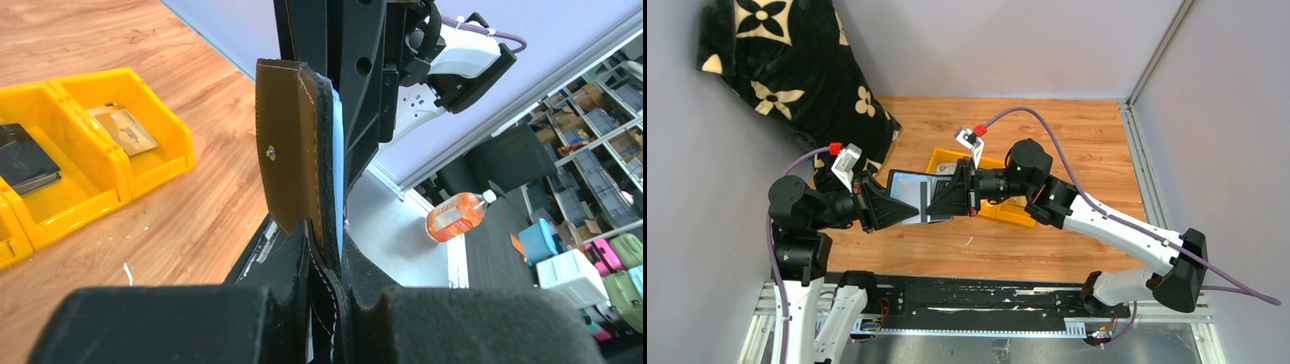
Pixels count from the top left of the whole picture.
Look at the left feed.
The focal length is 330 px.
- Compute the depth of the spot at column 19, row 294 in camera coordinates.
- 35.3 centimetres or so.
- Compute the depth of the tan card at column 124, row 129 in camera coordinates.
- 52.2 centimetres or so.
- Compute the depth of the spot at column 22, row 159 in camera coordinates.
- 40.0 centimetres or so.
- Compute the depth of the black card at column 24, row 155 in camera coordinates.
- 40.3 centimetres or so.
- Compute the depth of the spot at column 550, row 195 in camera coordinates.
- 457.1 centimetres or so.
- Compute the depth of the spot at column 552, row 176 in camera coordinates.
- 472.3 centimetres or so.
